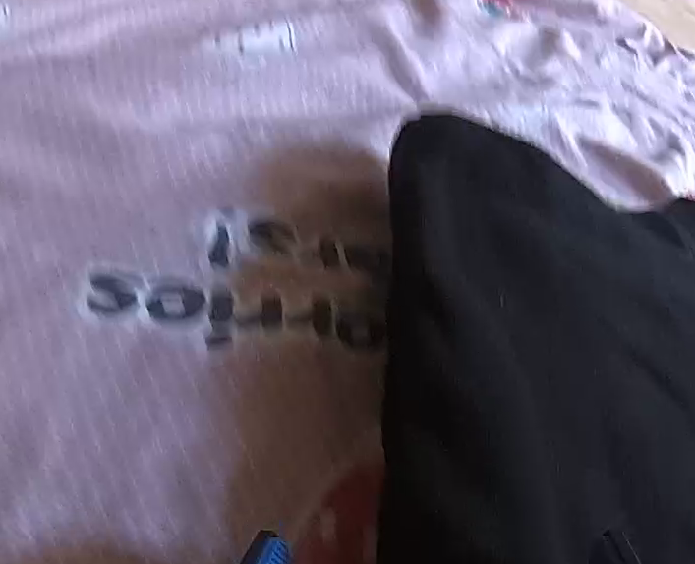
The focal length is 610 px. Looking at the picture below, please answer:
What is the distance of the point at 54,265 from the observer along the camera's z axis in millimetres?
168

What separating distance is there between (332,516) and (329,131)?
0.156m

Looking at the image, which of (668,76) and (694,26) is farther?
(694,26)

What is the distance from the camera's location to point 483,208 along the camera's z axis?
191mm

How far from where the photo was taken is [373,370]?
17.7 centimetres

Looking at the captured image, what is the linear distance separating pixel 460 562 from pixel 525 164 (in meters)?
0.143

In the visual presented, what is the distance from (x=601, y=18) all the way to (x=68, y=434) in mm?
546

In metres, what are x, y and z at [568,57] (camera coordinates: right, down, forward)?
(0.160, -0.178, 0.420)

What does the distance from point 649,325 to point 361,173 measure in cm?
11.9

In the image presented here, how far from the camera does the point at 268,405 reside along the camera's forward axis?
0.159 metres

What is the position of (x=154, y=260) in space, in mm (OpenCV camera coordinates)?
(-59, -8, 180)

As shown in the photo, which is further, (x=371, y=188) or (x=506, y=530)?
(x=371, y=188)

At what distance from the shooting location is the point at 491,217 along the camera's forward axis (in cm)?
19.0

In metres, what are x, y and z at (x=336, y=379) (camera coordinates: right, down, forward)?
(-0.003, 0.028, 0.171)

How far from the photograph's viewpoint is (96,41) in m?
0.249

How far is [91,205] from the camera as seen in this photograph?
186 millimetres

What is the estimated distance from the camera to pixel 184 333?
0.167 m

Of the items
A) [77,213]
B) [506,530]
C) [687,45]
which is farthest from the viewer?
[687,45]

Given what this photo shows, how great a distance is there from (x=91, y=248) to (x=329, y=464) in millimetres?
98

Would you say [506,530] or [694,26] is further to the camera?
[694,26]

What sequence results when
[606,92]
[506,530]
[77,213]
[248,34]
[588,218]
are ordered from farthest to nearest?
[606,92], [248,34], [588,218], [77,213], [506,530]

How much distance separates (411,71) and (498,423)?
225 millimetres

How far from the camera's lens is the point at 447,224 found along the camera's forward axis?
18.0 centimetres
